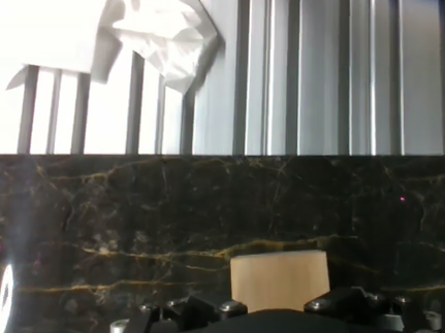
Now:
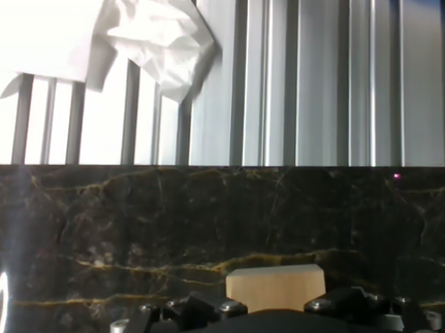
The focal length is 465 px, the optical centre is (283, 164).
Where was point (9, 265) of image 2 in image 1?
[15, 253]
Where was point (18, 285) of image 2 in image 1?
[23, 272]
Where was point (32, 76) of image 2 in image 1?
[38, 68]
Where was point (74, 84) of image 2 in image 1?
[80, 75]
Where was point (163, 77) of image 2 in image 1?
[167, 69]
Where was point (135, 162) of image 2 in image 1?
[140, 151]
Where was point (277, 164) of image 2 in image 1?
[279, 153]
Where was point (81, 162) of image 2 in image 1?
[85, 152]
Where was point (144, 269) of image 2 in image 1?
[148, 256]
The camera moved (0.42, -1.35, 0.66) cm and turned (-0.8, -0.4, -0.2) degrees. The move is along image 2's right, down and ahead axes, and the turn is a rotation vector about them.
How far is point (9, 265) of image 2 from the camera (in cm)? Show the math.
In image 1: (15, 253)
Lens distortion: small
Without the rotation = (15, 253) rotated by (0.8, 0.4, 0.2) degrees = (20, 245)
Parallax in y = 245 - 265 = -20 px
Pixels from centre = 245 - 164 = 81 px
Depth = (focal length * move down - pixels from centre * move ahead) / parallax = (465 * (-1.35) - 81 * 0.66) / (-20) = (-627.75 - 53.46) / (-20) = -681.21 / (-20) = 34.1 cm
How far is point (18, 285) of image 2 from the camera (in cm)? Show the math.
In image 1: (23, 272)
Lens distortion: small
Without the rotation = (23, 272) rotated by (0.8, 0.4, 0.2) degrees = (28, 264)
Parallax in y = 264 - 285 = -21 px
Pixels from centre = 264 - 164 = 100 px
Depth = (focal length * move down - pixels from centre * move ahead) / parallax = (465 * (-1.35) - 100 * 0.66) / (-21) = (-627.75 - 66) / (-21) = -693.75 / (-21) = 33.0 cm
